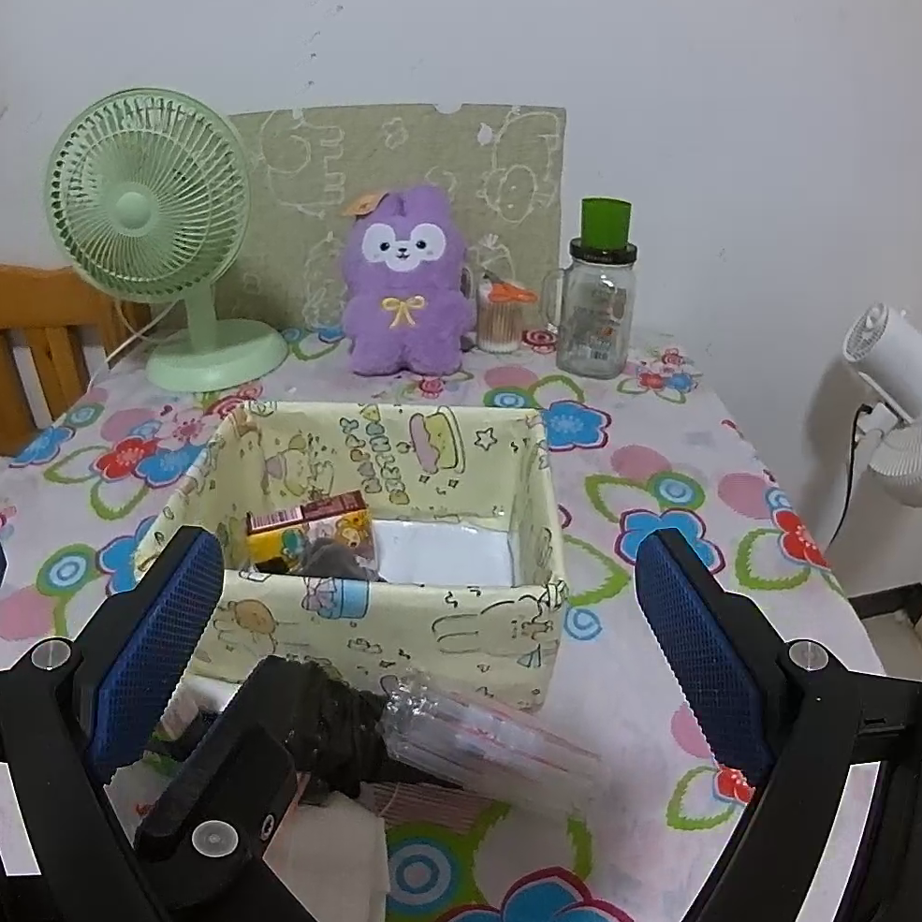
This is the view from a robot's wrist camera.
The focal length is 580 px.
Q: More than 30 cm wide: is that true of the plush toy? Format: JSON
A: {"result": false}
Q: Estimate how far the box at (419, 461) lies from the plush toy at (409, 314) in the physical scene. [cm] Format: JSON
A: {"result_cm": 26.1}
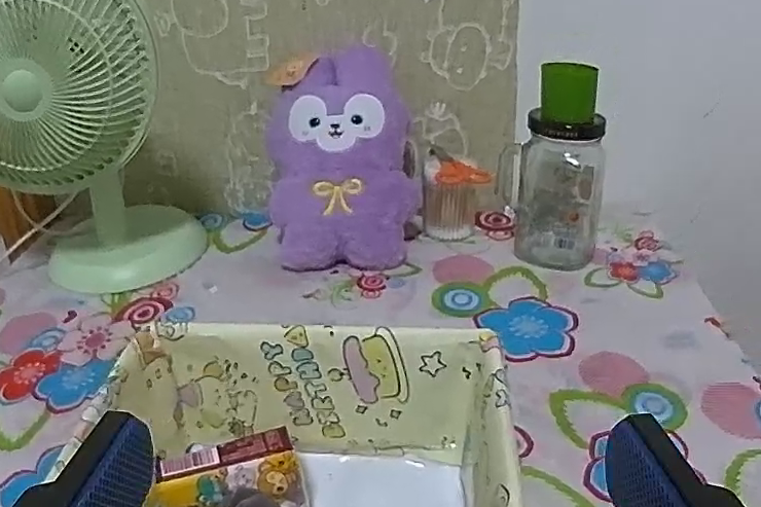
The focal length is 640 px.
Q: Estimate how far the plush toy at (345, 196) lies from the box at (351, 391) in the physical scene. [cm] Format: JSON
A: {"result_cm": 26.3}
